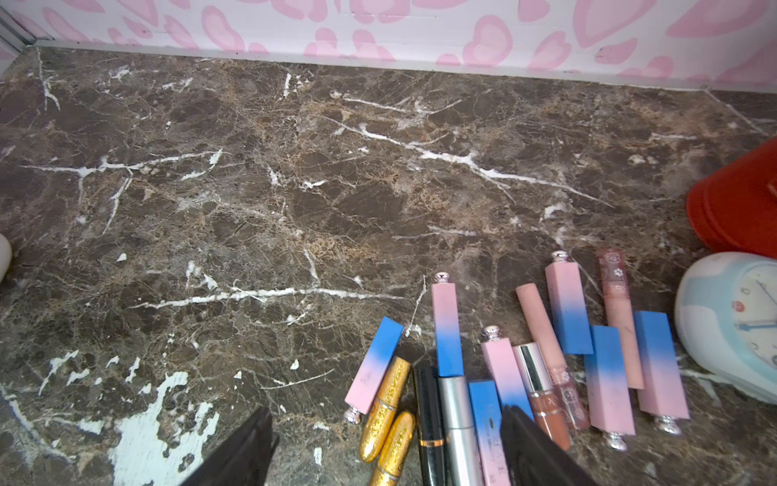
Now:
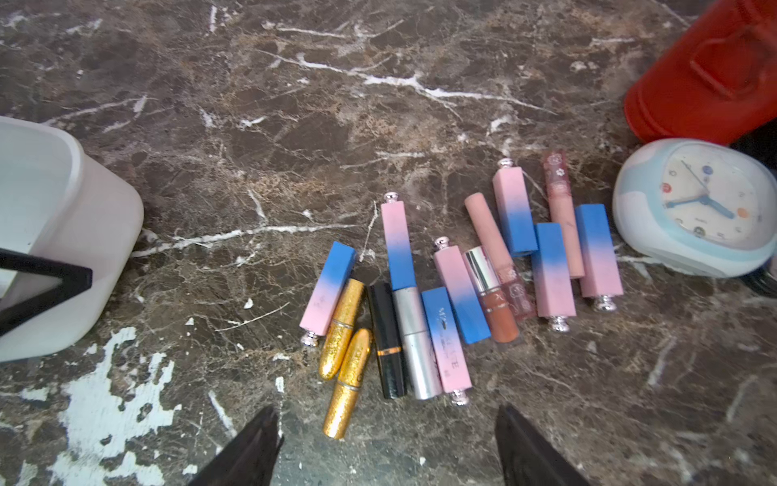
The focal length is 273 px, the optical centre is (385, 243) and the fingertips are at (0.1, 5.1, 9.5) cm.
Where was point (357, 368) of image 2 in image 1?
[399, 456]
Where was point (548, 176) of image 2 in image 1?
[605, 274]
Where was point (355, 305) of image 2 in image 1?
[400, 386]
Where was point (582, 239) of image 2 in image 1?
[642, 348]
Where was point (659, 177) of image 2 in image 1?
[730, 294]
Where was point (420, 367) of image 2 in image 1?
[464, 467]
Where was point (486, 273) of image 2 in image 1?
[538, 374]
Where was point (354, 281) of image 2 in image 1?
[401, 360]
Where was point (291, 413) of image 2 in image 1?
out of view
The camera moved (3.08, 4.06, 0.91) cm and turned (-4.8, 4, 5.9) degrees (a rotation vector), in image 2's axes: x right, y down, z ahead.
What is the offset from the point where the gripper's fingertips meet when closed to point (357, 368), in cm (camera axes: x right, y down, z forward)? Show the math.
Match in image 1: (399, 456)
Lens distortion: small, but non-square pixels can throw off triangulation
Depth by eye ≈ 20.5 cm
Right of the camera ≈ -2.1 cm
Down from the camera ≈ 8.8 cm
Offset = (right, down, depth) - fingertips = (-2.1, 8.8, 20.5) - (0.1, 5.1, 9.5) = (-2.2, 3.7, 11.0) cm
Between the fingers? no
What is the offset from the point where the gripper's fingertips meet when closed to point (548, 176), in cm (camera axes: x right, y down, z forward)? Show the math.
Match in image 1: (605, 274)
Lens distortion: small, but non-square pixels can throw off triangulation
Depth by eye ≈ 24.1 cm
Right of the camera ≈ 14.5 cm
Down from the camera ≈ -5.5 cm
Offset = (right, down, depth) - fingertips = (14.5, -5.5, 24.1) - (0.1, 5.1, 9.5) = (14.4, -10.6, 14.6) cm
Between the fingers? no
